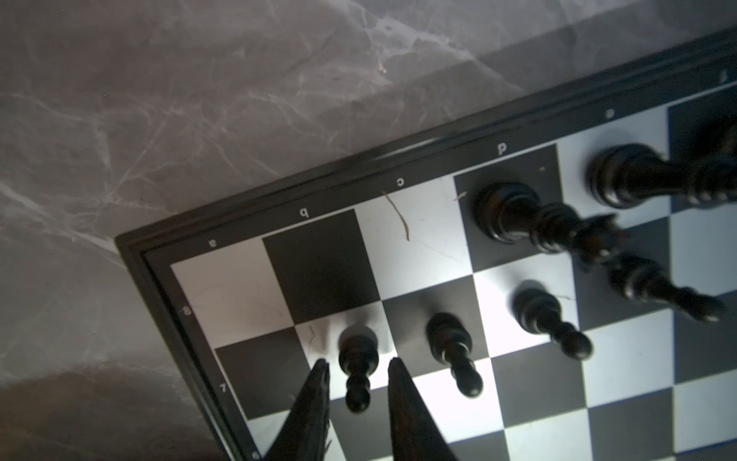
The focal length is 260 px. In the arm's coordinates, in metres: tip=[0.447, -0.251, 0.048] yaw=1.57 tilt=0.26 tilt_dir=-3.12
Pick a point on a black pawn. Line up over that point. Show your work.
Black pawn: pixel (357, 373)
Where the gripper would land: (357, 375)
Error right in the picture: about 0.000 m
Error up in the picture: about 0.002 m
Picture right, in the arm's axes = (cos(yaw), sin(yaw)) = (cos(1.57), sin(1.57)) = (0.001, 1.000)
Picture up, in the arm's axes = (-sin(yaw), cos(yaw)) = (-1.000, 0.001)
Move = error right * picture right + error up * picture up = 0.000 * (0.001, 1.000) + 0.002 * (-1.000, 0.001) = (-0.002, 0.000) m
New position = tip + move = (0.447, -0.251) + (-0.002, 0.000) = (0.445, -0.251) m
Length of the move = sqrt((-0.002)^2 + 0.000^2) = 0.002 m
Lined up to begin with (within 0.02 m)? 0.002 < 0.02, so yes
